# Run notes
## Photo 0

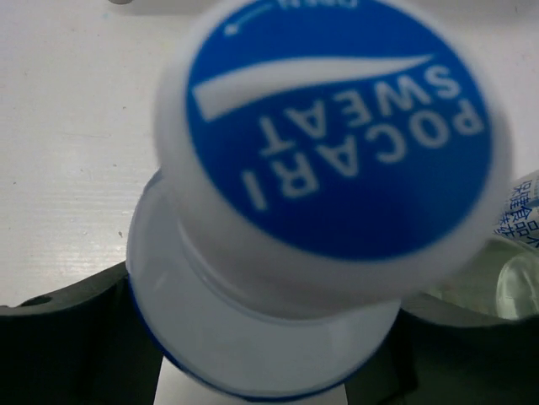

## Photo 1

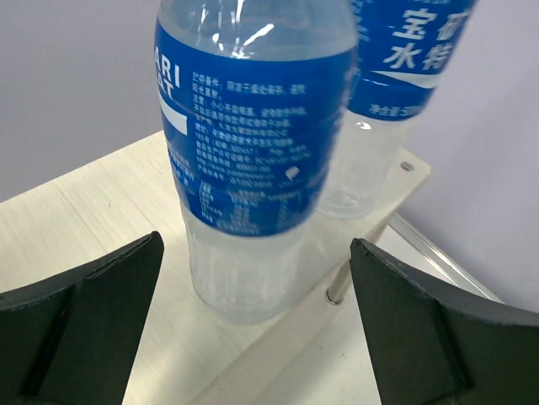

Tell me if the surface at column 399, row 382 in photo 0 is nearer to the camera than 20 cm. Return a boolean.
true
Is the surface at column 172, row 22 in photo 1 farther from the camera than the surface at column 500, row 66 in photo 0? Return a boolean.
false
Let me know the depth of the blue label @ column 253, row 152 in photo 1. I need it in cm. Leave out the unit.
9.4
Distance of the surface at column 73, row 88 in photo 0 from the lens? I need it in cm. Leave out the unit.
25.0
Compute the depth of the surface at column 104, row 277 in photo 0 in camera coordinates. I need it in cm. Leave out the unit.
9.5
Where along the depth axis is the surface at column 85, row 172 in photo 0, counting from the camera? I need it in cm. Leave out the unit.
23.0
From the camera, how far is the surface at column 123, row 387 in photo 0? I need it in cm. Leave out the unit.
8.2
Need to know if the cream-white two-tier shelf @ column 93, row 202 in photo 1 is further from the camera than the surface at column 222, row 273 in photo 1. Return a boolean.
true
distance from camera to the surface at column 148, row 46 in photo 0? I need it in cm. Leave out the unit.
27.2
